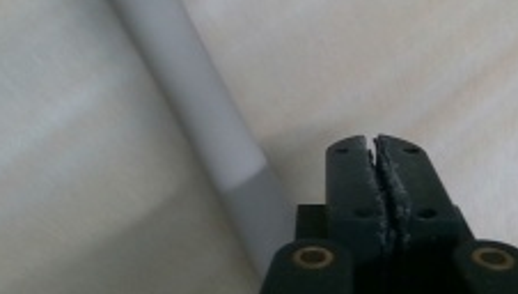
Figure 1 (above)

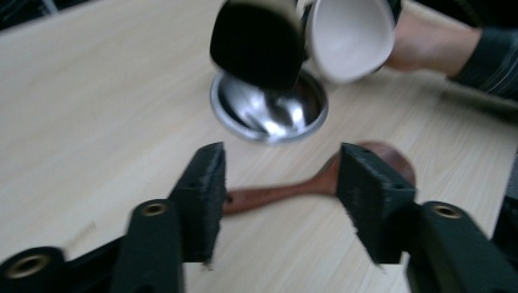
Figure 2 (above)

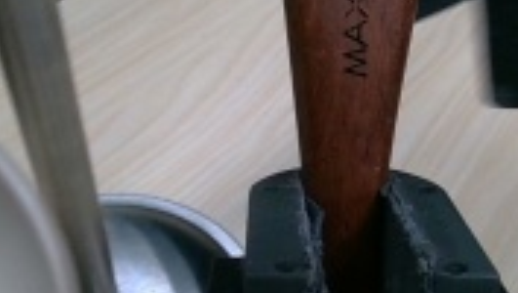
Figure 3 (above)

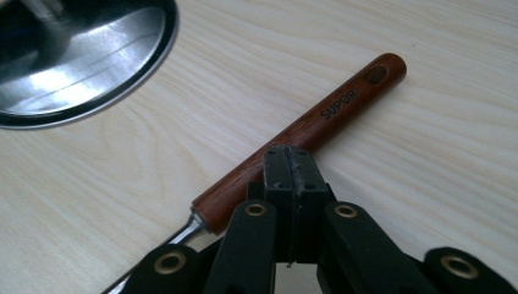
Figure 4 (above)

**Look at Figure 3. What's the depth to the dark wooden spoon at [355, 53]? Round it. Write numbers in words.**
four inches

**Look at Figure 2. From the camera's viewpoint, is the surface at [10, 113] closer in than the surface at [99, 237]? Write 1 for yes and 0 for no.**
0

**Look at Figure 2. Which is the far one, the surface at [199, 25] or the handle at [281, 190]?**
the surface at [199, 25]

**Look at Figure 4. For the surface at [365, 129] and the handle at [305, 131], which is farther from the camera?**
the surface at [365, 129]

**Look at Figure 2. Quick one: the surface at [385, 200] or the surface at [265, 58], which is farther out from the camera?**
the surface at [265, 58]

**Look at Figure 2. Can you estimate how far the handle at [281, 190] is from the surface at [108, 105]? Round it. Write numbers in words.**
nine inches

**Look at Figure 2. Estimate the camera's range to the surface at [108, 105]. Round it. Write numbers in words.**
twelve inches

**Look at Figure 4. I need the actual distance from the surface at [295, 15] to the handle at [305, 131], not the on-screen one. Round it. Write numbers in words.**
four inches

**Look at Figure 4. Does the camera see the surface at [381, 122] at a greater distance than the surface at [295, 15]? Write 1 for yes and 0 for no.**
0

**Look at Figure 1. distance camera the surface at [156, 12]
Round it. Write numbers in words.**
five inches

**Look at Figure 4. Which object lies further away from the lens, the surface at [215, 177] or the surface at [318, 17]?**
the surface at [318, 17]

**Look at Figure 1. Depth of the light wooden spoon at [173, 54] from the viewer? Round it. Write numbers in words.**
five inches

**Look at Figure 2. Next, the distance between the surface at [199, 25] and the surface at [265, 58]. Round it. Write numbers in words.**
ten inches

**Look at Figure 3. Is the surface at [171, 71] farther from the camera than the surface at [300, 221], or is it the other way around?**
the surface at [171, 71]

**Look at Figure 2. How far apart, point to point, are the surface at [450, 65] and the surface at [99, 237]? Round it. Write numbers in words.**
sixteen inches

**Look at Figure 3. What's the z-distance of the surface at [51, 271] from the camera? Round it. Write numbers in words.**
six inches

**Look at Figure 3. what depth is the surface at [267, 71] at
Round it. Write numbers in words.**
seventeen inches

